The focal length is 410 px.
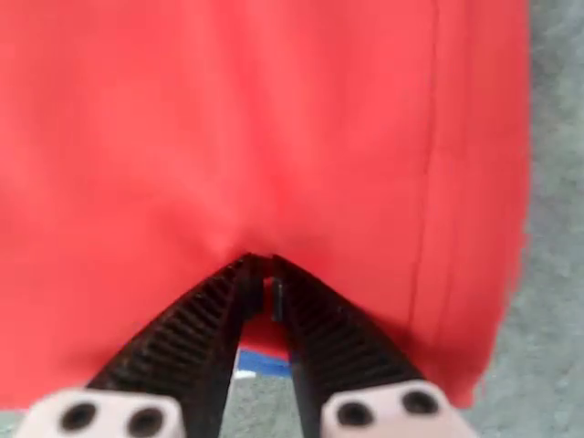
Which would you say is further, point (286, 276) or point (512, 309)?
point (512, 309)

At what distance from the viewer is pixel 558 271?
0.648 feet

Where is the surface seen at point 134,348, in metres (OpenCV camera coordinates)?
(-0.034, 0.030, 0.092)

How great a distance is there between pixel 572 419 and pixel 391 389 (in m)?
0.220

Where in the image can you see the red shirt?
(274, 136)

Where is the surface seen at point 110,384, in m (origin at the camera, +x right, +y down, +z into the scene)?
(-0.035, 0.034, 0.082)

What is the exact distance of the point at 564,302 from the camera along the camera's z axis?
0.667 ft

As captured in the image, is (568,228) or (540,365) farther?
(540,365)

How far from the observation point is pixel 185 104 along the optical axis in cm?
14.4

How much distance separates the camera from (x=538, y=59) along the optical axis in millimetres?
168

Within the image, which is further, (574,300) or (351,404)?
(574,300)

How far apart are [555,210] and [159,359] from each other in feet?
0.596

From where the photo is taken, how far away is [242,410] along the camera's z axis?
0.727 ft

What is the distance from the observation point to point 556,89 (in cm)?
17.2

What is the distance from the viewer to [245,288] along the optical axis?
0.122 metres

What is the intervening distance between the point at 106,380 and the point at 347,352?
0.050m

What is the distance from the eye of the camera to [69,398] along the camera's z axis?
7.5cm
